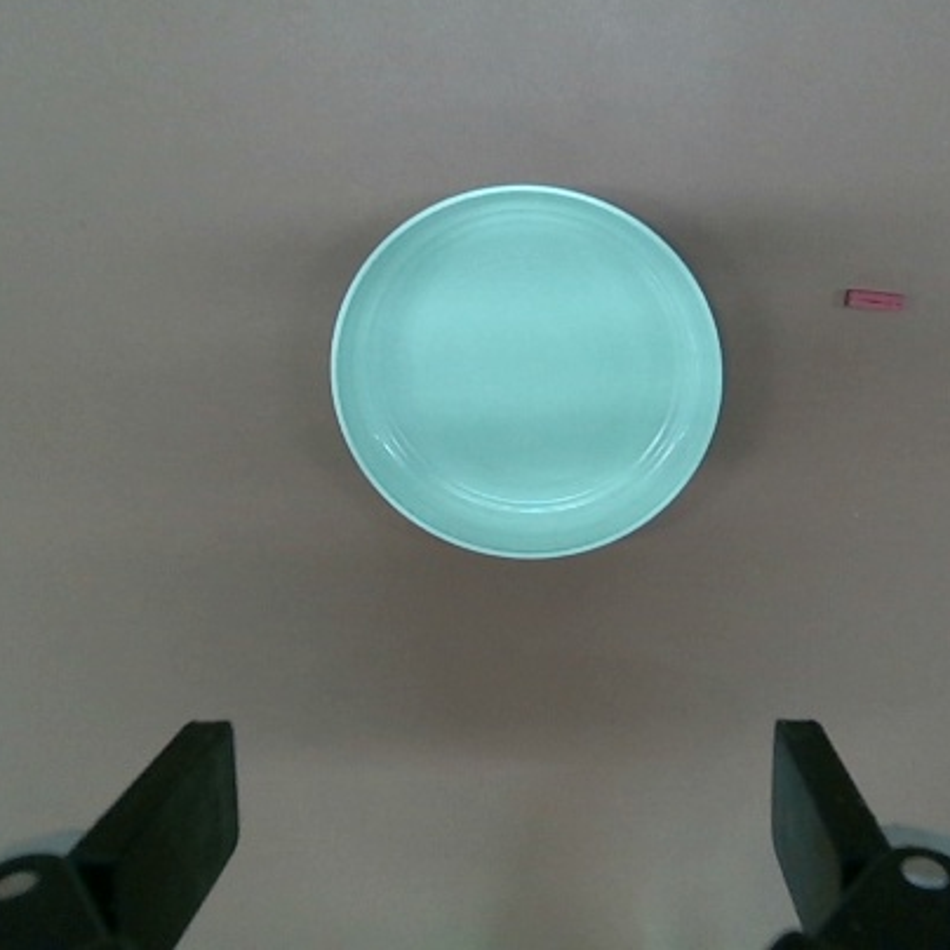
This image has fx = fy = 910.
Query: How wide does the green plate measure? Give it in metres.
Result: 0.195 m
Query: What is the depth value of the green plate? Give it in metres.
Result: 0.479 m
